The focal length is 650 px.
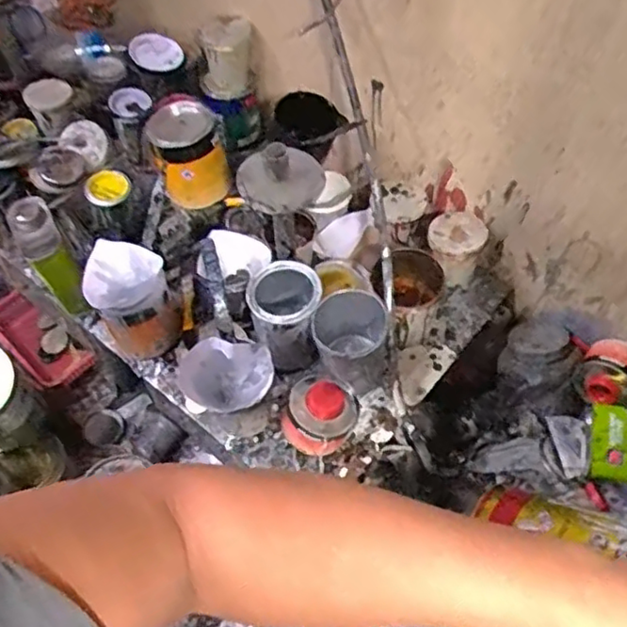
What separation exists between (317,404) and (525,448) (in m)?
0.387

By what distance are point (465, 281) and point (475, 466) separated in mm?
320

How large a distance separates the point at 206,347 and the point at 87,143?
0.532 metres

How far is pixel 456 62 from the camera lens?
0.892m

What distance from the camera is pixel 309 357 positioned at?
0.979 meters

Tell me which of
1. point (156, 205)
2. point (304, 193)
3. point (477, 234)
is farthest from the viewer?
point (477, 234)

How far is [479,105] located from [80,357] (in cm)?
113.4

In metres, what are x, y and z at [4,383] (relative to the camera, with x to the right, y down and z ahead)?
(-0.552, 0.125, 1.154)

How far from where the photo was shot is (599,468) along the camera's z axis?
94.5 cm

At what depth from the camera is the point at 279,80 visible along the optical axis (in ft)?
3.839

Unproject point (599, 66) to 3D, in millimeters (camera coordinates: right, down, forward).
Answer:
(340, -294, 770)

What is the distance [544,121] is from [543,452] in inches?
20.19

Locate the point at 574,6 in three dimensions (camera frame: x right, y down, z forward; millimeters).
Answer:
(300, -353, 744)

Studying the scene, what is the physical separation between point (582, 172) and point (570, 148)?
0.128 ft

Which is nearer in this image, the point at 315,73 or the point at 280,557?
the point at 280,557

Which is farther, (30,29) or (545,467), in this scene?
(30,29)

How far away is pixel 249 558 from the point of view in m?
0.338

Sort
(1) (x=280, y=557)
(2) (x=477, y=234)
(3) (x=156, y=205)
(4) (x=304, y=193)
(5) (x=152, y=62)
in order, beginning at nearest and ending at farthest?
(1) (x=280, y=557) < (4) (x=304, y=193) < (3) (x=156, y=205) < (2) (x=477, y=234) < (5) (x=152, y=62)

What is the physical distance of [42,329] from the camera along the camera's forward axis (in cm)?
171.5

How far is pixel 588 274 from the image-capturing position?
3.233 ft

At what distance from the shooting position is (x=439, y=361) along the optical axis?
3.382 feet

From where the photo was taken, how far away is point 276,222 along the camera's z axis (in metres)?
0.903
